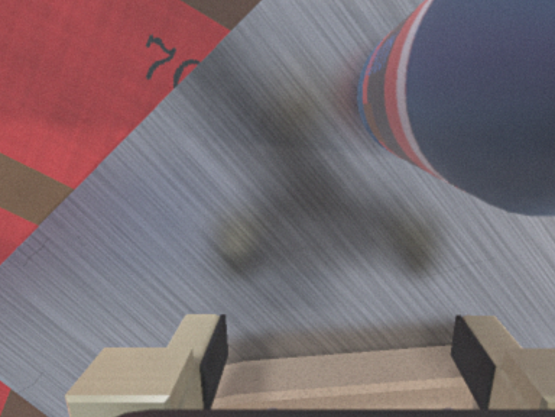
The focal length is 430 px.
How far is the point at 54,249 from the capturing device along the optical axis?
16.8 centimetres

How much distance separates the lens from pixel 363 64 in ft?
0.48

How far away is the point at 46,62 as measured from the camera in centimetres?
15.4

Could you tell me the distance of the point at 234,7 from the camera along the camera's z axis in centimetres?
14.6

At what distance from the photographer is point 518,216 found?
15.2 cm

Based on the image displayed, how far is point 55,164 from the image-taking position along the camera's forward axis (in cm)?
16.1

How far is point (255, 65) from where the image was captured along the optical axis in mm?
148

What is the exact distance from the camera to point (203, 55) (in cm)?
15.0
